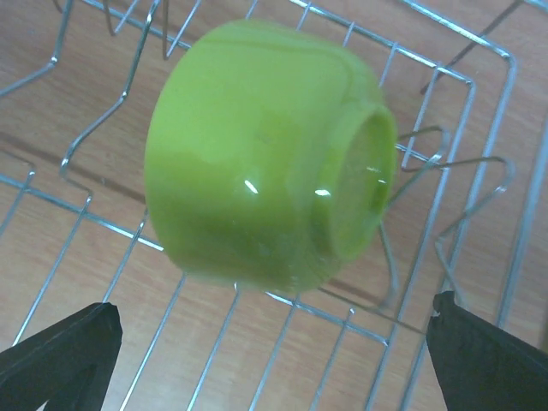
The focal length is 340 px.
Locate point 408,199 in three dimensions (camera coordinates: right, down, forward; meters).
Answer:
(0.093, -0.003, 0.226)

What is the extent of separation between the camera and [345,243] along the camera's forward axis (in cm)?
12.1

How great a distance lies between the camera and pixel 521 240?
234 mm

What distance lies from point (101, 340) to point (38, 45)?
20.9cm

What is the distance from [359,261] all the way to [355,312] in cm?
3.2

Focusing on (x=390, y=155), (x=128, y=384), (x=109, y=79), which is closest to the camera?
(x=390, y=155)

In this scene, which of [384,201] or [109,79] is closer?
[384,201]

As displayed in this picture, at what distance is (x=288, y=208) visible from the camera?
97 millimetres

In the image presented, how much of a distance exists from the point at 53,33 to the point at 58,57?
0.017 m

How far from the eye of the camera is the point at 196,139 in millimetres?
101

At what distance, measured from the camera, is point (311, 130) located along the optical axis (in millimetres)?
99

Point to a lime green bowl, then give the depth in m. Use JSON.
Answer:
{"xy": [257, 154], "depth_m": 0.097}

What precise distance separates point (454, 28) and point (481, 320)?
182mm

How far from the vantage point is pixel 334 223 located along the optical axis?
0.107 m

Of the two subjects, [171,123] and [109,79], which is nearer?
[171,123]

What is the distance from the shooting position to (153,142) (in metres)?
0.105

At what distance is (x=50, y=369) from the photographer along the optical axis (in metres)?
0.067

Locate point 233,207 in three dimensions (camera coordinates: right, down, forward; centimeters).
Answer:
(-1.1, 0.1, 9.9)
